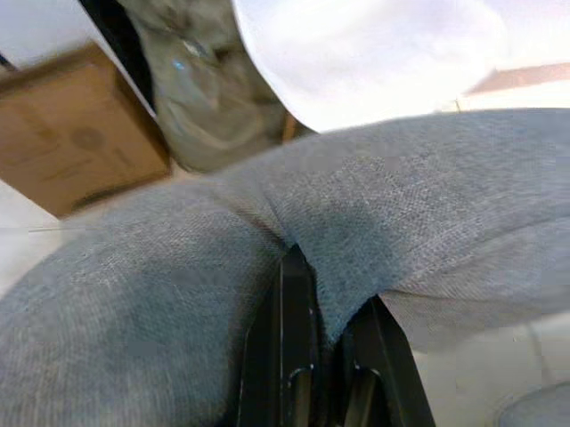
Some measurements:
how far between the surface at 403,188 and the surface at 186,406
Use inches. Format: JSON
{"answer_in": 2.7}
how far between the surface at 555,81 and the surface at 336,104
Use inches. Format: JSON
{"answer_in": 31.1}
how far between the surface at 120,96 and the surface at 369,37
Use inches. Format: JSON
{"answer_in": 24.4}
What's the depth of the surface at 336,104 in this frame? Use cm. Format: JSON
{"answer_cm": 58.8}
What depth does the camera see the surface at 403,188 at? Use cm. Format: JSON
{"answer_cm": 8.8}
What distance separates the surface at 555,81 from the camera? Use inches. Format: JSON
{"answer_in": 38.9}
